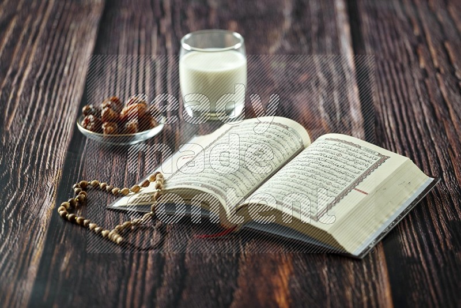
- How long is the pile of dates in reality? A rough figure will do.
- 7 centimeters
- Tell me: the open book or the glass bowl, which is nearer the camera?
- the open book
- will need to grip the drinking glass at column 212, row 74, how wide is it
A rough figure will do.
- 8 centimeters
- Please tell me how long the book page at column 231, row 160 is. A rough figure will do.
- 21 centimeters
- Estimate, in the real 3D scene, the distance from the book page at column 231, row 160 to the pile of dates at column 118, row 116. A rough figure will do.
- 16 centimeters
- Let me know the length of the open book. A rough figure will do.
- 29 centimeters
